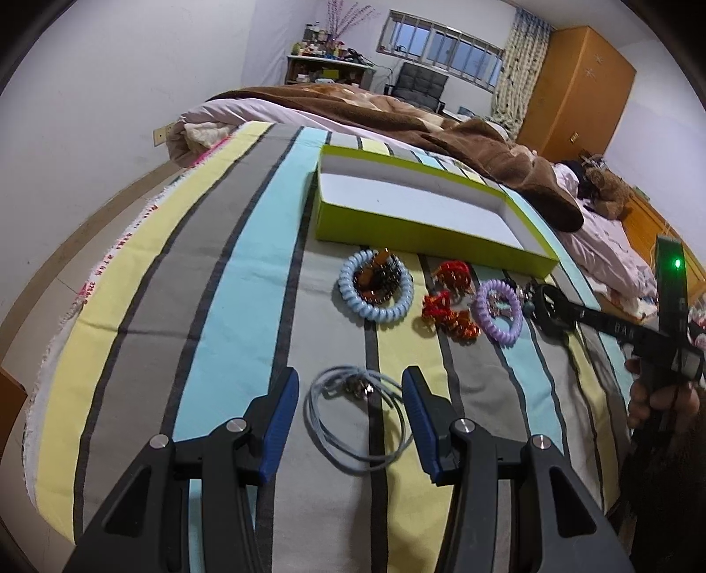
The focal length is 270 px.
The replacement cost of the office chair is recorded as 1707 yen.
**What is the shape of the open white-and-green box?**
Rectangular

**What's the distance from my viewpoint to the surface at [185, 198], in meters? Answer in a sentence.**
The depth of the surface at [185, 198] is 0.207m.

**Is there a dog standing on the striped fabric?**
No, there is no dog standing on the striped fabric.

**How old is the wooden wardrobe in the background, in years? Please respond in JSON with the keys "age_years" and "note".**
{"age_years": null, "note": "The age of the wardrobe cannot be determined from the photo."}

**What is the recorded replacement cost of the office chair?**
The recorded replacement cost of the office chair is 1707 yen.

